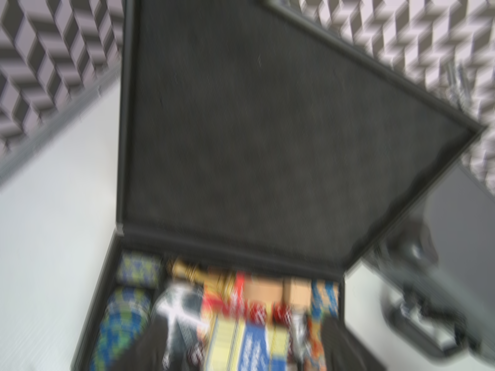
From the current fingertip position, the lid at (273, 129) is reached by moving 0.044m right, 0.050m up and 0.124m forward.
